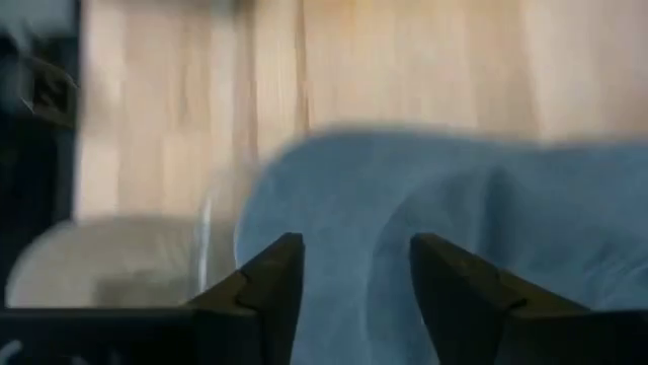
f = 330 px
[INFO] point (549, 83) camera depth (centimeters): 25.9
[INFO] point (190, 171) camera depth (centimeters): 29.8
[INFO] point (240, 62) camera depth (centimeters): 30.1
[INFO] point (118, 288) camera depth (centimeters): 30.0
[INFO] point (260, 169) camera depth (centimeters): 28.8
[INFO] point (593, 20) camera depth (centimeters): 25.7
